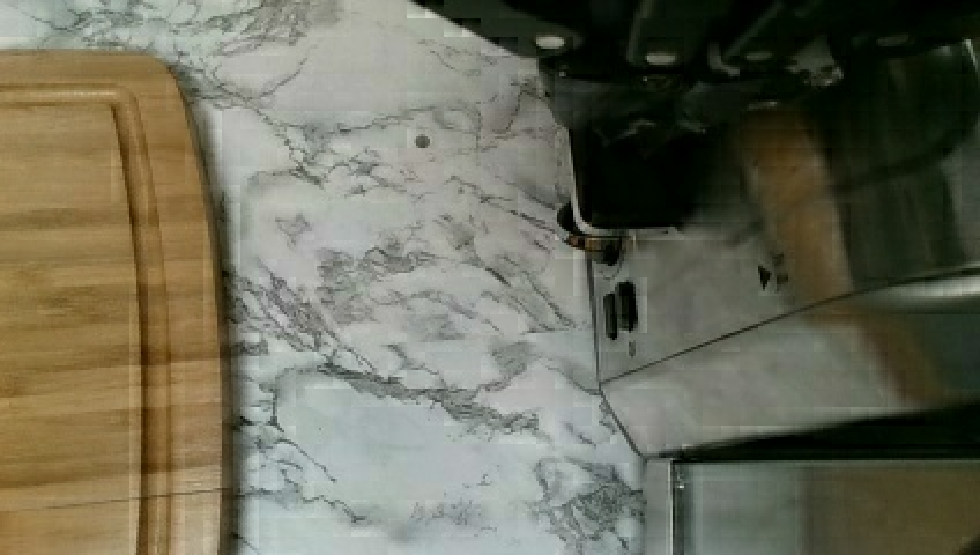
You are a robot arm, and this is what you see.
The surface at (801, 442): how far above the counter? It's 0.118 metres up.
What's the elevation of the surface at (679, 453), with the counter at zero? It's 0.059 metres up.
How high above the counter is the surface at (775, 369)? Its height is 0.130 metres.
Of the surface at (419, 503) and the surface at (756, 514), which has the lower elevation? It's the surface at (419, 503).
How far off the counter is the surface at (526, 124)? Its height is 0.000 metres.
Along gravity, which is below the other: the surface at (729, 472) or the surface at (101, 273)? The surface at (101, 273) is lower.
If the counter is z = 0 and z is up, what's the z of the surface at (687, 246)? Its height is 0.106 metres.
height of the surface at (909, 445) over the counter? It's 0.147 metres up.
